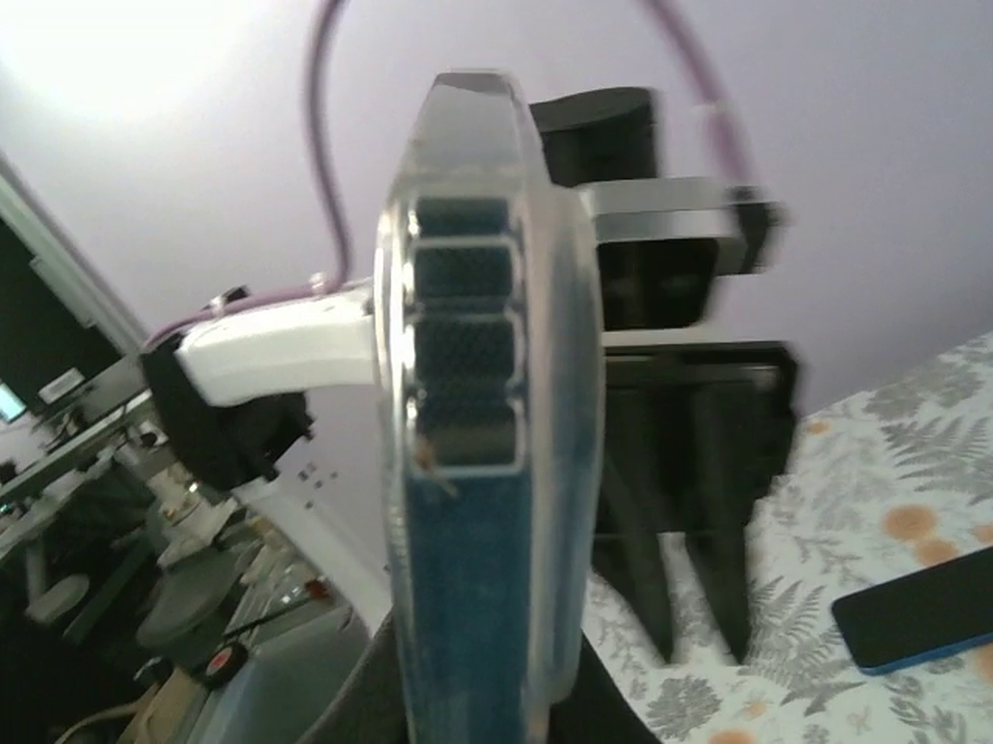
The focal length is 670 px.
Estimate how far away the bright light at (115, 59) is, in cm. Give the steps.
Actual span: about 24.1 cm
Endpoints: (2, 59), (222, 59)
Span in the image = 222 - 2 = 220 px
Depth = focal length * actual span / span in the image = 670 * 24.1 / 220 = 73.4 cm
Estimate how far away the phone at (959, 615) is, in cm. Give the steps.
Actual span: about 6.6 cm
Endpoints: (943, 563), (969, 647)
Span in the image = sqrt((969 - 943)^2 + (647 - 563)^2) = 88 px
Depth = focal length * actual span / span in the image = 670 * 6.6 / 88 = 50.2 cm
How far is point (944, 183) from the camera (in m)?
0.697
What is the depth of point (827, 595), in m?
0.550
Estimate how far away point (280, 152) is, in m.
0.725
